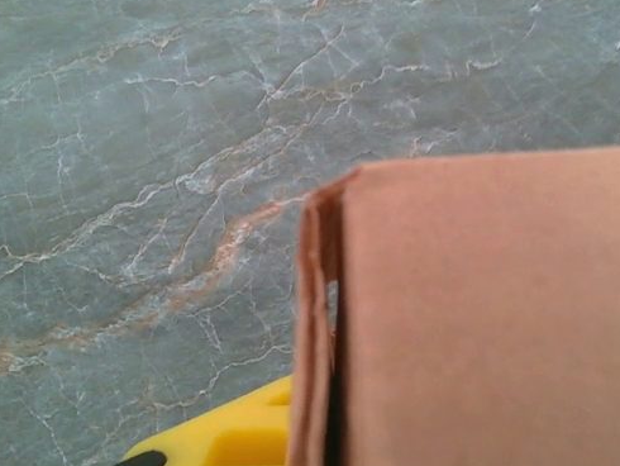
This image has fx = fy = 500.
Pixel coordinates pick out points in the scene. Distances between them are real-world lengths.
How far is the spot at (168, 115) from the spot at (68, 327)?
82 mm.
In terms of distance from the camera, does the spot at (168, 115) exceed the spot at (68, 327)? (yes/no)
Yes.
The spot at (218, 270) and the spot at (580, 66): which of them is farther from the lens?
The spot at (580, 66).
How far does the camera sit from the spot at (96, 205)?
174 mm.
What's the camera's distance to the spot at (451, 38)?
204 mm.
From this vantage point, how far off is the spot at (93, 166)?
180 mm.
